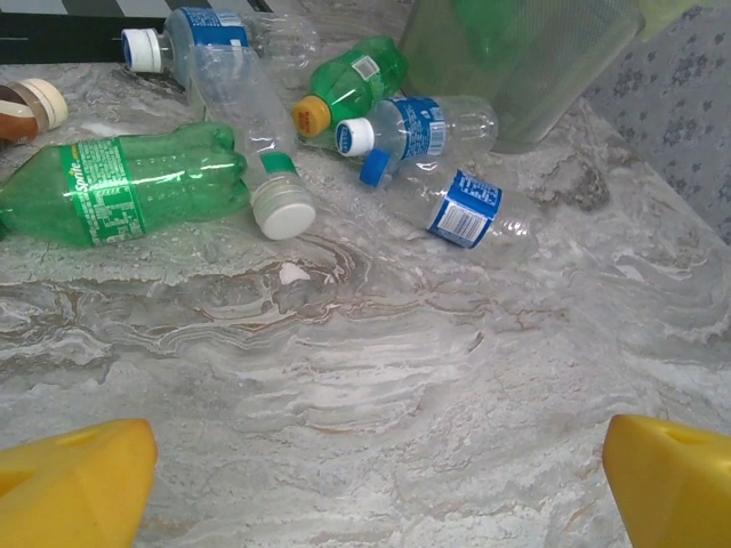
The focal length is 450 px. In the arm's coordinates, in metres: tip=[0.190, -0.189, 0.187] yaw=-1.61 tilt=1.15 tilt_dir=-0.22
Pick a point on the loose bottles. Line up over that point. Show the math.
Loose bottles: pixel (126, 188)
Spot straight below the gripper: (252, 547)
Gap right in the picture ≈ -0.106 m
Gap up in the picture ≈ 0.163 m
Picture right, in the arm's axes = (cos(yaw), sin(yaw)) = (cos(-1.61), sin(-1.61)) = (-0.039, -0.999)
Picture up, in the arm's axes = (-sin(yaw), cos(yaw)) = (0.999, -0.039)
Move = gap right · picture right + gap up · picture up = -0.106 · (-0.039, -0.999) + 0.163 · (0.999, -0.039) = (0.167, 0.100) m
Target = tip + move = (0.190, -0.189) + (0.167, 0.100) = (0.357, -0.089) m
Distance to move = √(0.167² + 0.100²) = 0.195 m
Lined up before the move (within 0.02 m)? 0.195 ≥ 0.02, so no
